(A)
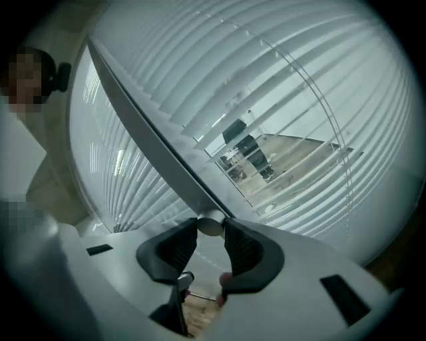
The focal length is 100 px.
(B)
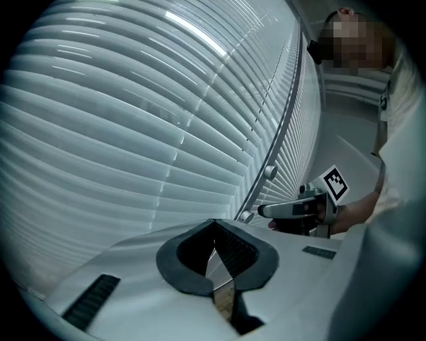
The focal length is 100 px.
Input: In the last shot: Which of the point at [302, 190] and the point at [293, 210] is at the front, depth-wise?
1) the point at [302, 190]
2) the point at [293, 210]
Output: 2)
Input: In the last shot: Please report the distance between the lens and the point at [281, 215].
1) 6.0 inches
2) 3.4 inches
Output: 1)
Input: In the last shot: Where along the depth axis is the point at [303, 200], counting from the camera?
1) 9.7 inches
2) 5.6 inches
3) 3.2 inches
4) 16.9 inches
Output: 2)
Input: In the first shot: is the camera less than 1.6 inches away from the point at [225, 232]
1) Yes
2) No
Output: 2)
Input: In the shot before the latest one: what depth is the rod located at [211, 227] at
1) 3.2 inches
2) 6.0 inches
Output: 1)
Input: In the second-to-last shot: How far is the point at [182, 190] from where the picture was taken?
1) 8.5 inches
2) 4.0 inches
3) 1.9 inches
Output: 2)
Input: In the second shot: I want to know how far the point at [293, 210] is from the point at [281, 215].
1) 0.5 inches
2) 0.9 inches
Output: 2)
